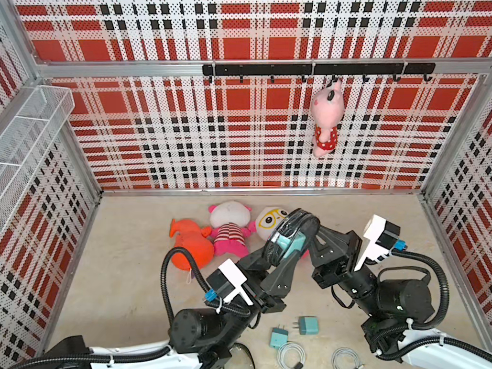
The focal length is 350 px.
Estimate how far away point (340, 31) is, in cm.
86.2
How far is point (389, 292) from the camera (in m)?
0.54
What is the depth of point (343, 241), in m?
0.58
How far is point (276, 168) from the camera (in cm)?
124.8
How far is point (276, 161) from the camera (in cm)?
121.3
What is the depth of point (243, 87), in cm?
98.6
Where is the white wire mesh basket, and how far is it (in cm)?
(22, 143), 81.4 cm
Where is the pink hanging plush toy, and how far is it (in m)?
(328, 102), 0.913 m
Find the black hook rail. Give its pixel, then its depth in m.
(263, 69), 0.903 m
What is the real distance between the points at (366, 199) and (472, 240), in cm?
34.3
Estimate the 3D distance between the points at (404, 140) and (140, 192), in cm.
93.1
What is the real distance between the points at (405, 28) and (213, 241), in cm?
74.1
